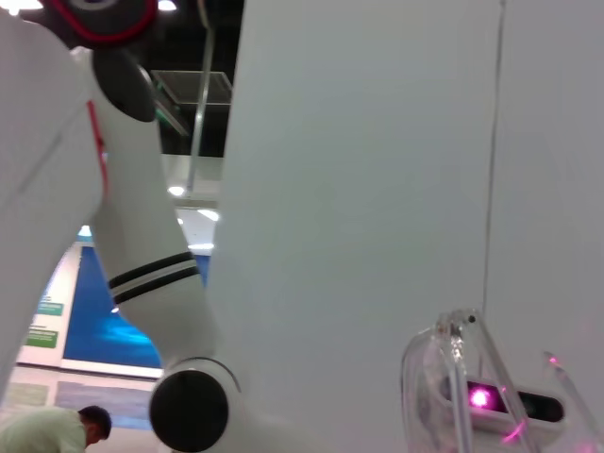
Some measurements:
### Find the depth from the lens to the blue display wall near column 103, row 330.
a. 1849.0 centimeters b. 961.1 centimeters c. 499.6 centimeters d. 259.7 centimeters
c

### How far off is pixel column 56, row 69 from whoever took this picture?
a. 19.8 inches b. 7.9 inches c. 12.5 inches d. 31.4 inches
c

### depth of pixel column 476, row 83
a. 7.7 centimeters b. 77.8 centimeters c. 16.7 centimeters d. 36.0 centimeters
b

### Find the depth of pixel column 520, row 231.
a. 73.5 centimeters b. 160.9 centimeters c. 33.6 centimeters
a

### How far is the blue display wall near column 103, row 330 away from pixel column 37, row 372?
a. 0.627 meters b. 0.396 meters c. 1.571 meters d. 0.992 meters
a

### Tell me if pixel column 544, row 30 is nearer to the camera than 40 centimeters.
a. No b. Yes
a

